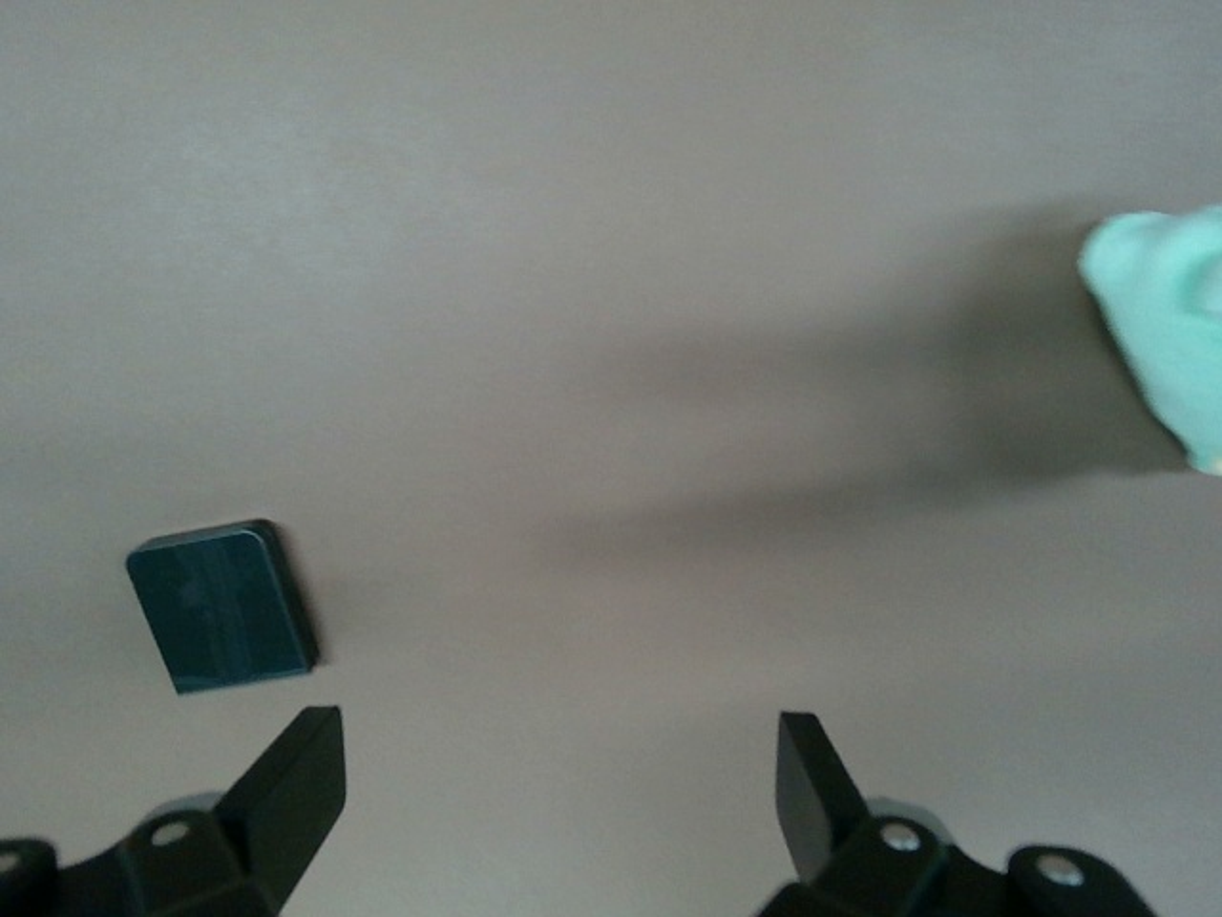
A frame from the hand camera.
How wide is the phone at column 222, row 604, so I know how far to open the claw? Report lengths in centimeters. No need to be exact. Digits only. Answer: 8
